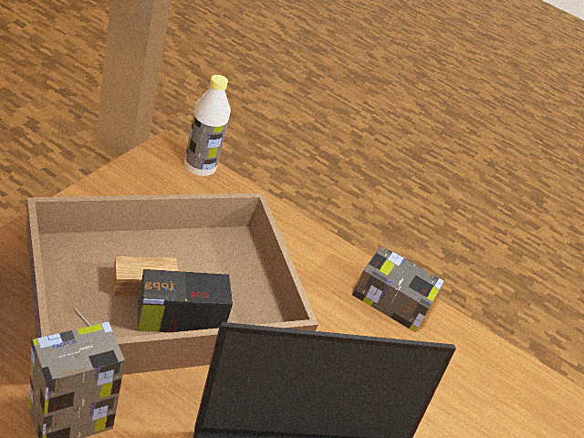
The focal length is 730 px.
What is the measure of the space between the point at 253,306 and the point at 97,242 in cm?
28.2

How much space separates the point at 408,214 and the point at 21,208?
1427mm

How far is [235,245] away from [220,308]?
219mm

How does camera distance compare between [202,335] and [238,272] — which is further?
[238,272]

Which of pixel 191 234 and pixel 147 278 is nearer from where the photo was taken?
pixel 147 278

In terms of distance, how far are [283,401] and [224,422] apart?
0.088 meters

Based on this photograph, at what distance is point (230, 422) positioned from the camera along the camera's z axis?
100.3 cm

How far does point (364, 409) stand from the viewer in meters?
1.023

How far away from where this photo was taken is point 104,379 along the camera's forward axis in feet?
2.937

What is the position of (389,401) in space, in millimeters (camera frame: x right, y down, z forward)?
(135, 253, 1020)

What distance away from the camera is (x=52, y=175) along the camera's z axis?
99.36 inches

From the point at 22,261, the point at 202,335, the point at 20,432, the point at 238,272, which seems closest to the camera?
the point at 20,432

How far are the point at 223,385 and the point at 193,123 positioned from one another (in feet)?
1.879

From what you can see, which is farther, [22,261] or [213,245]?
[213,245]

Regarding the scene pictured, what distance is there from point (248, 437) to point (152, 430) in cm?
13.2

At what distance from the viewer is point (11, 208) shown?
2.363 m

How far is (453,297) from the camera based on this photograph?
2599mm

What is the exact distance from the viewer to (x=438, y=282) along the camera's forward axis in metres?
1.275

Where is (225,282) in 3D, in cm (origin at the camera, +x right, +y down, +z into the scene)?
(-10.2, 9.8, 113.0)

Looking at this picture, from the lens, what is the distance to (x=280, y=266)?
48.21 inches

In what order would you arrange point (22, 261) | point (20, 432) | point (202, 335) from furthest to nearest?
point (22, 261) > point (202, 335) > point (20, 432)

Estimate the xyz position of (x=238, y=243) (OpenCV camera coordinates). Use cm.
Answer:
(-9.5, 4.3, 131.0)

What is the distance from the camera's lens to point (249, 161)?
2866 mm
